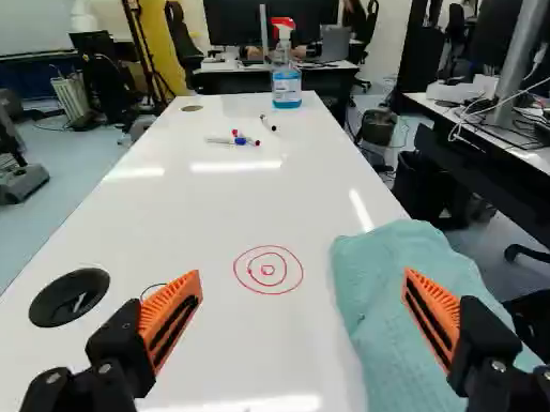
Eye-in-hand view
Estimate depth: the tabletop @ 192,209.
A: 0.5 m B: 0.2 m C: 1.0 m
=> A
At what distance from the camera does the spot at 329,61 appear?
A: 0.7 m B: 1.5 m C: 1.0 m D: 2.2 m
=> D
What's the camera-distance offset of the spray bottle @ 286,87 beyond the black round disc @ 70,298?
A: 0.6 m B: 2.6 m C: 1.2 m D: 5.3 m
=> A
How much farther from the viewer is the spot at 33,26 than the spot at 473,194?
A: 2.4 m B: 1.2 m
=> A
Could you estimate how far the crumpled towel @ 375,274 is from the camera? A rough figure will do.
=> 0.3 m.
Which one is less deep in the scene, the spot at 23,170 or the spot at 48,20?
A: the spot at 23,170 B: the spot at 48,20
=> A
